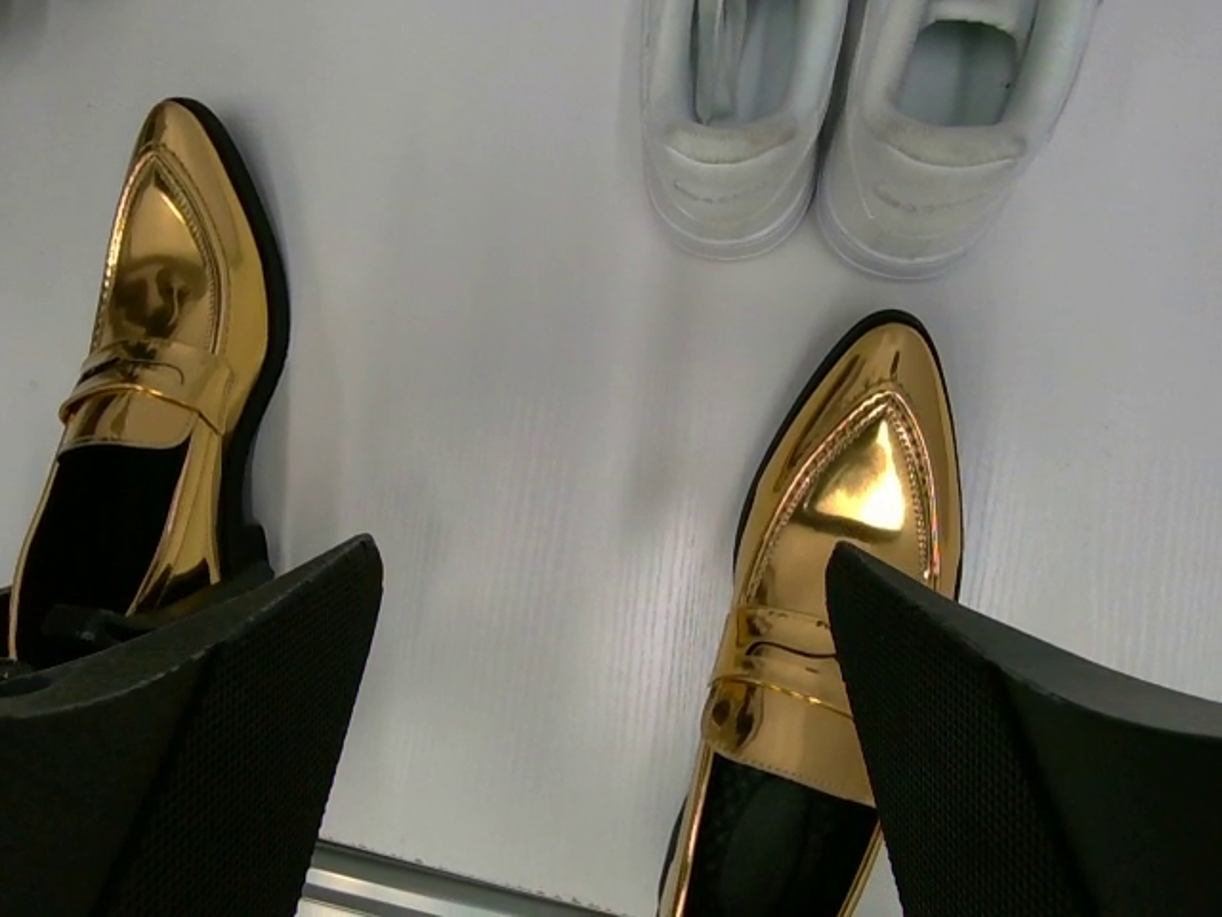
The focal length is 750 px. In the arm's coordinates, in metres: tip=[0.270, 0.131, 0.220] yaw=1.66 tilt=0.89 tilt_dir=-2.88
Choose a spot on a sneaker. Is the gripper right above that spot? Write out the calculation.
Sneaker: pixel (739, 71)
Spot straight below the gripper: (696, 498)
Gap right in the image ≈ 0.021 m
Gap up in the image ≈ 0.172 m
Image right, in the arm's axes = (cos(yaw), sin(yaw)) = (cos(1.66), sin(1.66)) = (-0.089, 0.996)
Image up, in the arm's axes = (-sin(yaw), cos(yaw)) = (-0.996, -0.089)
Move = gap right × image right + gap up × image up = 0.021 × (-0.089, 0.996) + 0.172 × (-0.996, -0.089) = (-0.173, 0.006) m
Goal = tip + move = (0.270, 0.131) + (-0.173, 0.006) = (0.097, 0.137) m
Length of the move = √((-0.173)² + 0.006²) = 0.173 m
Lined up (within 0.02 m)? 0.173 ≥ 0.02, so no
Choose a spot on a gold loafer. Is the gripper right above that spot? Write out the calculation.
Gold loafer: pixel (774, 839)
Spot straight below the gripper: (696, 498)
Gap right in the image ≈ 0.036 m
Gap up in the image ≈ -0.121 m
Image right, in the arm's axes = (cos(yaw), sin(yaw)) = (cos(1.66), sin(1.66)) = (-0.089, 0.996)
Image up, in the arm's axes = (-sin(yaw), cos(yaw)) = (-0.996, -0.089)
Move = gap right × image right + gap up × image up = 0.036 × (-0.089, 0.996) + (-0.121) × (-0.996, -0.089) = (0.117, 0.047) m
Goal = tip + move = (0.270, 0.131) + (0.117, 0.047) = (0.387, 0.178) m
Length of the move = √(0.117² + 0.047²) = 0.126 m
Lined up (within 0.02 m)? 0.126 ≥ 0.02, so no
